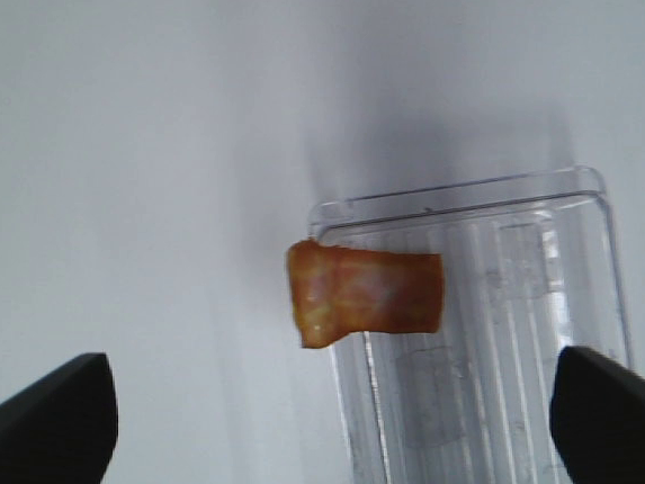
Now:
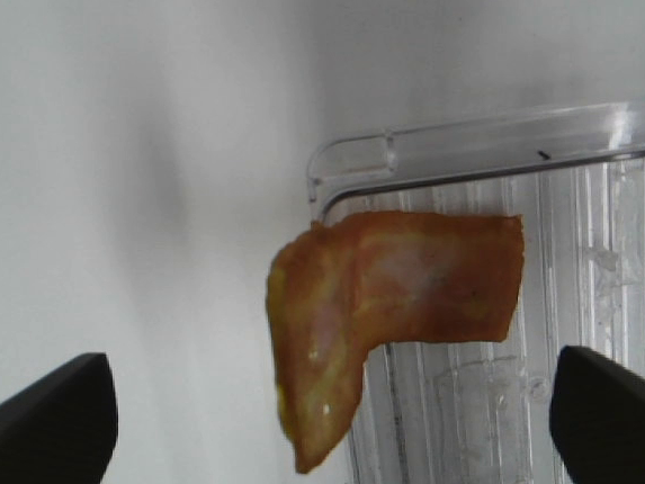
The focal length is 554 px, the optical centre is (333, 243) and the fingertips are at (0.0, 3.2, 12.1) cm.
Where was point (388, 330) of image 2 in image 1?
[363, 321]
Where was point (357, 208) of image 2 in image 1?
[340, 244]
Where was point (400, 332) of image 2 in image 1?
[370, 324]
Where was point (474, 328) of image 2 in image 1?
[417, 323]
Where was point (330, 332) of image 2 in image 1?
[319, 292]
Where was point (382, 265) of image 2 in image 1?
[356, 281]
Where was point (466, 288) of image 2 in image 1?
[410, 298]
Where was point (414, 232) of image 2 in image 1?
[376, 263]
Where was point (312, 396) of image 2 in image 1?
[310, 315]
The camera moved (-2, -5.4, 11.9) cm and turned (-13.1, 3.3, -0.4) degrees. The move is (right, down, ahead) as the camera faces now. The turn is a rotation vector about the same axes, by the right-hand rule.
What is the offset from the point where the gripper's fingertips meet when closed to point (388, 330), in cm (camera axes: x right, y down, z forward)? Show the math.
In image 1: (363, 321)
Lens distortion: small
Without the rotation = (363, 321) rotated by (13.1, -3.3, 0.4) degrees = (331, 194)
Parallax in y = 194 - 330 = -136 px
Pixels from centre = 194 - 243 = -49 px
Depth = (focal length × move down - pixels from centre × move ahead) / parallax = (554 × (-5.4) - (-49) × 11.9) / (-136) = (-2991.6 - (-583.1)) / (-136) = -2408.5 / (-136) = 17.7 cm
Right of the camera = (x - centre x) × depth / focal length = (388 - 333) × 17.7 / 554 = 1.8 cm
Down from the camera = (y - centre y) × depth / focal length = (330 - 243) × 17.7 / 554 = 2.8 cm
From the fingertips = (right, down, depth) - fingertips = (1.8, 2.8, 17.7) - (0.0, 3.2, 12.1) = (1.8, -0.4, 5.6) cm
Would the fingertips close on that exact spot? no
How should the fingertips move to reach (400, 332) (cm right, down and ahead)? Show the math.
In image 1: (370, 324)
Lens distortion: small
Without the rotation = (370, 324) rotated by (13.1, -3.3, 0.4) degrees = (338, 197)
Parallax in y = 197 - 332 = -135 px
Pixels from centre = 197 - 243 = -46 px
Depth = (focal length × move down - pixels from centre × move ahead) / parallax = (554 × (-5.4) - (-46) × 11.9) / (-135) = (-2991.6 - (-547.4)) / (-135) = -2444.2 / (-135) = 18.1 cm
Right of the camera = (x - centre x) × depth / focal length = (400 - 333) × 18.1 / 554 = 2.2 cm
Down from the camera = (y - centre y) × depth / focal length = (332 - 243) × 18.1 / 554 = 2.9 cm
From the fingertips = (right, down, depth) - fingertips = (2.2, 2.9, 18.1) - (0.0, 3.2, 12.1) = (2.2, -0.3, 6.0) cm
Would the fingertips close on that exact spot? no
